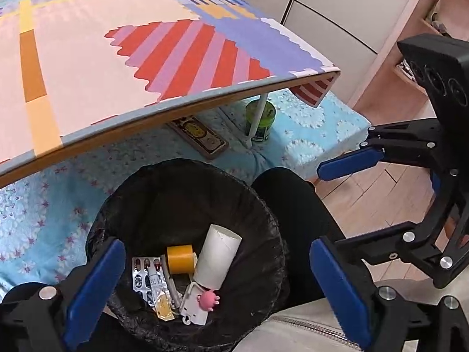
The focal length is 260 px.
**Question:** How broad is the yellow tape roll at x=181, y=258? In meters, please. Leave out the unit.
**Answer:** 0.05

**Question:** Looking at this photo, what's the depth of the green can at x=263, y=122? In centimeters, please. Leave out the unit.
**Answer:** 59

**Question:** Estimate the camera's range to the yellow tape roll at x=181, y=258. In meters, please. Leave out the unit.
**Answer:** 0.38

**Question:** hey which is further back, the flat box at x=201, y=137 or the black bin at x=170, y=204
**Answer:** flat box

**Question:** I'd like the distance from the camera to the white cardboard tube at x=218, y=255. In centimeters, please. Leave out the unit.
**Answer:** 38

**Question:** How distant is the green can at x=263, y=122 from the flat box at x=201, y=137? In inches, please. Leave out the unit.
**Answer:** 6

